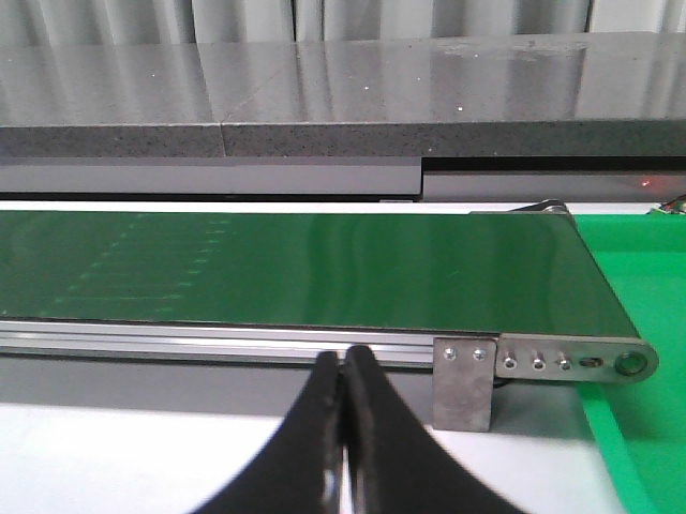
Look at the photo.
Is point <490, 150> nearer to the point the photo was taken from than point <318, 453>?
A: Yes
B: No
B
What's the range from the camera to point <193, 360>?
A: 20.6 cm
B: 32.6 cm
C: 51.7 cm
B
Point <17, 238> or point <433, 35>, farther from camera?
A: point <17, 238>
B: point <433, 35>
B
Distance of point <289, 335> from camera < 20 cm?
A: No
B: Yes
A
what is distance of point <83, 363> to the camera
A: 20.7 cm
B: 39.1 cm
B
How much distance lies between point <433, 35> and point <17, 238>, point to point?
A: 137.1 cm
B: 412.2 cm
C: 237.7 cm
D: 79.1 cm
D
